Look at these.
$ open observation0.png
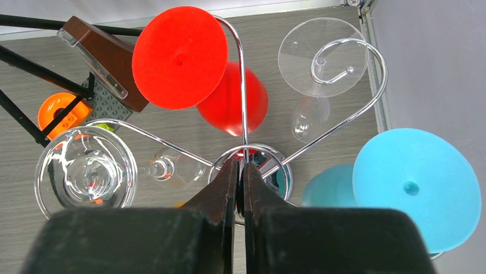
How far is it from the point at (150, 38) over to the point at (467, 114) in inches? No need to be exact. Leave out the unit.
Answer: 17
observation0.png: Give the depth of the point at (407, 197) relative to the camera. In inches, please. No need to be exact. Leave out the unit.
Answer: 6
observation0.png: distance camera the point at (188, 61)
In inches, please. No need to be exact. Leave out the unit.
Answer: 7
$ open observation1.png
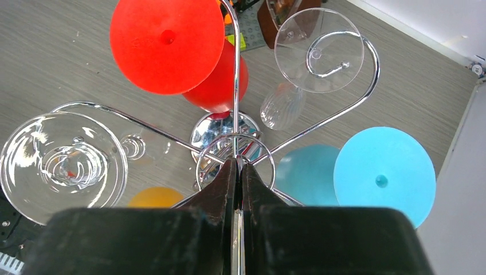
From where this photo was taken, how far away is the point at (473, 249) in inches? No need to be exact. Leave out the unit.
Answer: 19
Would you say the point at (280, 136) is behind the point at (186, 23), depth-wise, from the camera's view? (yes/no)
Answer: Yes.
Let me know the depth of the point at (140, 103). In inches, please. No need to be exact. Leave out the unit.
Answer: 21
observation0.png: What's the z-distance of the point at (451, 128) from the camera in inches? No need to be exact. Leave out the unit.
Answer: 15
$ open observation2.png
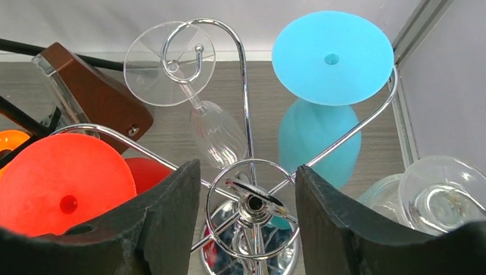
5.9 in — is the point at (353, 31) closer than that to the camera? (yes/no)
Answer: No.
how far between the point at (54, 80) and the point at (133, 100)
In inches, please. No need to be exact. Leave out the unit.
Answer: 5
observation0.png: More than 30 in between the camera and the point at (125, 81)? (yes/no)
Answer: No.
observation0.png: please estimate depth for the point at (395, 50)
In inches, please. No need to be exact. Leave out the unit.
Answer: 19
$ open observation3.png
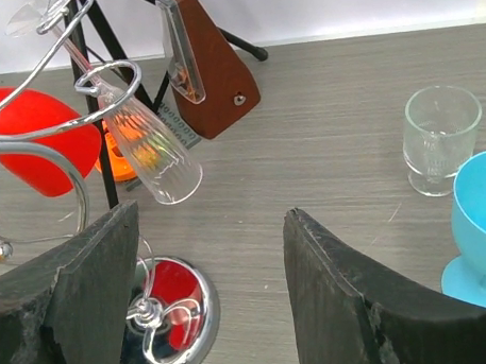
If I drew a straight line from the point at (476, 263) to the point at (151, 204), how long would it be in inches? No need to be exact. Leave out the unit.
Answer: 16
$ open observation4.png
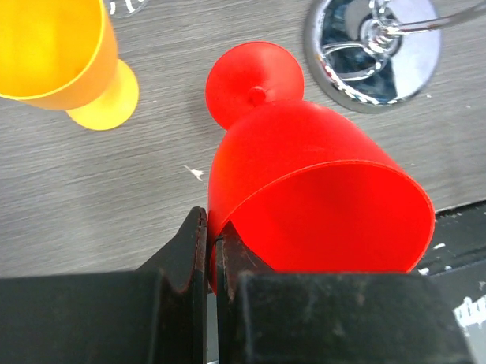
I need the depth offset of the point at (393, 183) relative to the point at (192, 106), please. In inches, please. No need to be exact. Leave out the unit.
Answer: -8
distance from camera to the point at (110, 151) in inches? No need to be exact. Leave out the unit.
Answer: 13
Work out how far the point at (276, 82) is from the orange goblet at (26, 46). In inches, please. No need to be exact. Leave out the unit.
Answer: 7
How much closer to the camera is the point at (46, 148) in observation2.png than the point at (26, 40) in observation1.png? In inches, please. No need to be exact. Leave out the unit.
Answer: 13
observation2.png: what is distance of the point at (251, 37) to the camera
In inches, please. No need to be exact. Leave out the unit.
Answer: 24
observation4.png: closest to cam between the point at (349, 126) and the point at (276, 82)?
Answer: point at (349, 126)
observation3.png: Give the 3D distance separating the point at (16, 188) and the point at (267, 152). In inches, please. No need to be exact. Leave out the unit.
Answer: 16
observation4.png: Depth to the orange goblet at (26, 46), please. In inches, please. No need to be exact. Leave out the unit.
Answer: 8
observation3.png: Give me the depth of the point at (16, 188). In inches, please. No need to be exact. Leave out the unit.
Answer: 28
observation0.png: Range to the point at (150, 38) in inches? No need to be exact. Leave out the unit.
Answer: 7
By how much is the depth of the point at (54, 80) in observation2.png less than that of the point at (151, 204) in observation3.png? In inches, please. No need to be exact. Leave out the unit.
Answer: 10
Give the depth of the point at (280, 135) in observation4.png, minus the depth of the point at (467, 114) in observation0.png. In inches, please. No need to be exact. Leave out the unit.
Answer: -9
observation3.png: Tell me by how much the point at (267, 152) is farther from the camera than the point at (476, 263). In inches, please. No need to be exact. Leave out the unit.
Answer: 10
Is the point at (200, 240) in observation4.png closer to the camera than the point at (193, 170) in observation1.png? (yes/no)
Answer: Yes.
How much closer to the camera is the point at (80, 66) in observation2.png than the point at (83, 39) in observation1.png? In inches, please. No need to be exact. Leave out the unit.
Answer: 5
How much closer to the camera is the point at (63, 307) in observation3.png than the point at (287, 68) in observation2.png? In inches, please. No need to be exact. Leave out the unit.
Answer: 5
